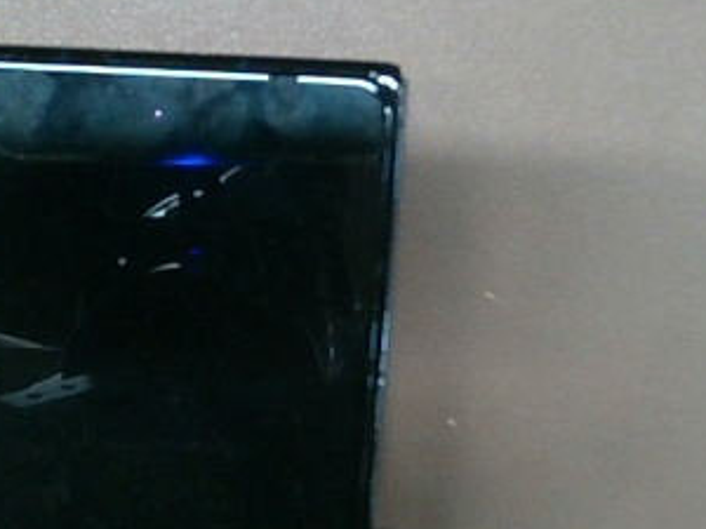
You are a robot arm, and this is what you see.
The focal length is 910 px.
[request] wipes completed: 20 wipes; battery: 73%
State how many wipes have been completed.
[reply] 20 wipes
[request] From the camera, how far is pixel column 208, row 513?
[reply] approximately 133 millimeters
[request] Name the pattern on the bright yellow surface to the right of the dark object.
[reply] The surface to the right isn't bright yellow; it's a plain brownish-grey.
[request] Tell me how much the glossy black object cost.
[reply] I can't tell what it cost from the photo.
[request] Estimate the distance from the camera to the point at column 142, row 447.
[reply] approximately 130 millimeters
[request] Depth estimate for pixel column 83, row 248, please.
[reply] approximately 123 millimeters
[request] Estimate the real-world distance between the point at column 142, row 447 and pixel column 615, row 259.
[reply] approximately 77 millimeters
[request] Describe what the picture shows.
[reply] The corner of a glossy black object with light reflections and a small blue glow rests against a plain brownish-grey surface.
